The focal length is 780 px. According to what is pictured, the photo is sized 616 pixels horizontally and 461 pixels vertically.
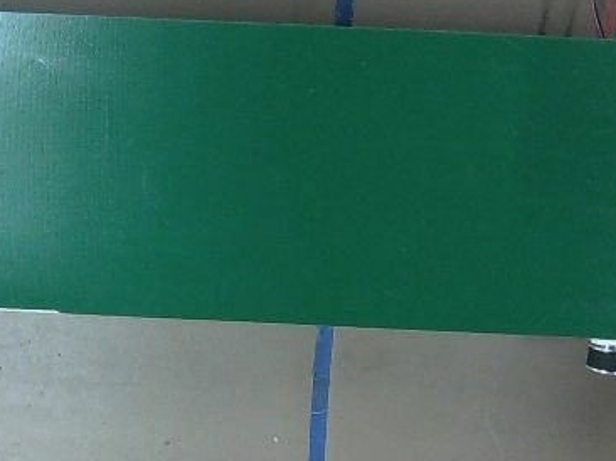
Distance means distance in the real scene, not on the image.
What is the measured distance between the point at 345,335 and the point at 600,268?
0.494 ft

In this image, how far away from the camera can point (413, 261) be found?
1.294ft

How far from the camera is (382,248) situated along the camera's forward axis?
393 millimetres

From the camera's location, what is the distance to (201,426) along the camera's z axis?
479 mm

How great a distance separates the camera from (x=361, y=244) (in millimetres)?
392

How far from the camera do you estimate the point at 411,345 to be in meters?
0.477

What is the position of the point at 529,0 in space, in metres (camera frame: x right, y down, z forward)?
(0.124, -0.129, 0.450)

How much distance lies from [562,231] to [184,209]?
0.188 meters

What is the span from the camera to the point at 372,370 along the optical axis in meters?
0.479

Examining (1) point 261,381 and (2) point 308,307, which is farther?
(1) point 261,381

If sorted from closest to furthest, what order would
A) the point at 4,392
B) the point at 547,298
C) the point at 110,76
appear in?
1. the point at 110,76
2. the point at 547,298
3. the point at 4,392

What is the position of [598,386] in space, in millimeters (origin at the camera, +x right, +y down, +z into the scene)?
(177, 95, 487)

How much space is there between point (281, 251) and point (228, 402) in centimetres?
13.4

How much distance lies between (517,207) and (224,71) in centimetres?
15.8

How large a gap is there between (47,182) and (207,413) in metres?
0.180

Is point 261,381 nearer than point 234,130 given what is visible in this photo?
No

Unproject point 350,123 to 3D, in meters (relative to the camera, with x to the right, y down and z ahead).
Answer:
(0.021, -0.052, 0.383)

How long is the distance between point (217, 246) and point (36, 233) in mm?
91

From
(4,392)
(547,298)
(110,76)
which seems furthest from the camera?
(4,392)

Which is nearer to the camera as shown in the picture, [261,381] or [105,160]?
[105,160]

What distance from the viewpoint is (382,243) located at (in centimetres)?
39.2

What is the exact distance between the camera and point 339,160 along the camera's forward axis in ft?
1.264

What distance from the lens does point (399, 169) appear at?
38.7cm
